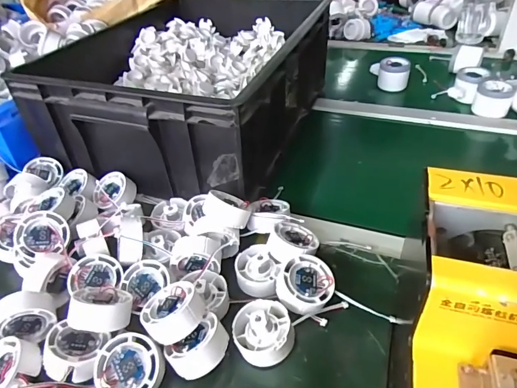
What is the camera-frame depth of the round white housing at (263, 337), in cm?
36.0
